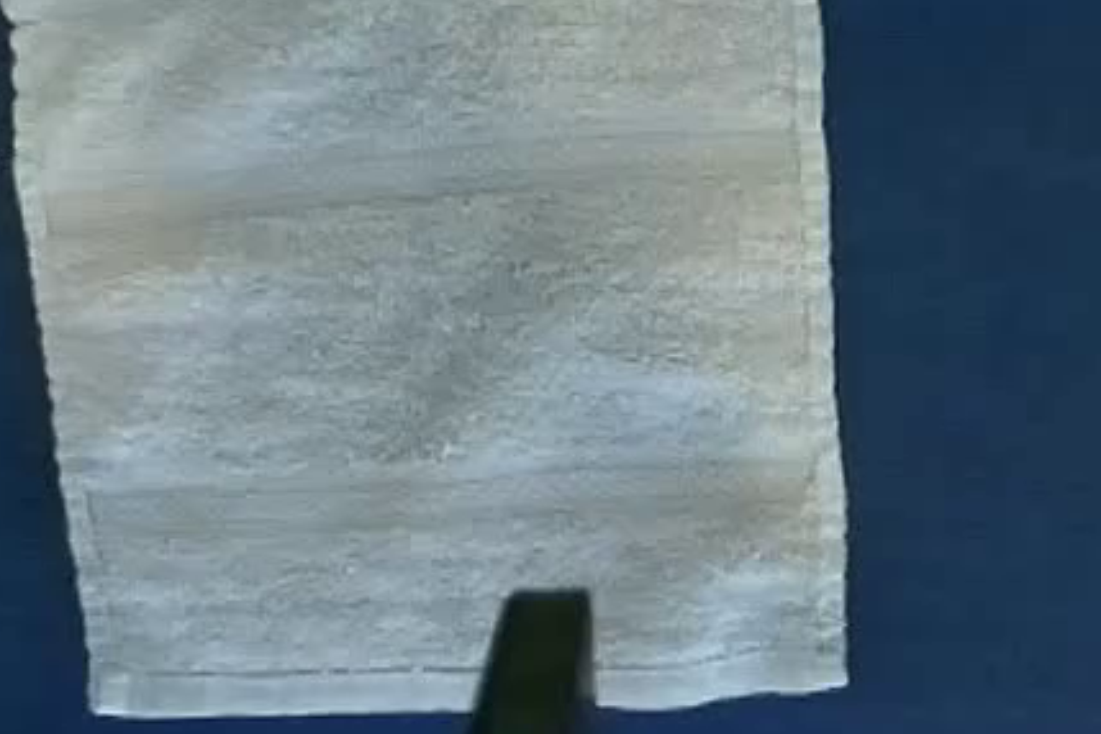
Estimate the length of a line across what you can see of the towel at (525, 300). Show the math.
True size ≈ 23.4 cm
Edge pixels: (43, 335), (826, 279)
Size in the image = √((826 − 43)² + (335 − 279)²) = 785 px
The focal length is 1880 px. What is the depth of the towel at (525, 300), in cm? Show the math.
Distance = focal length × true size / size in the image = 1880 × 23.4 / 785 = 56.0 cm
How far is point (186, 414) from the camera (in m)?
0.556
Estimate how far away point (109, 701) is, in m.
0.587
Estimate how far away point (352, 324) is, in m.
0.539
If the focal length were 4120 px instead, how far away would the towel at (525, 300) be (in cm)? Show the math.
Distance = focal length × true size / size in the image = 4120 × 23.4 / 785 = 122.8 cm
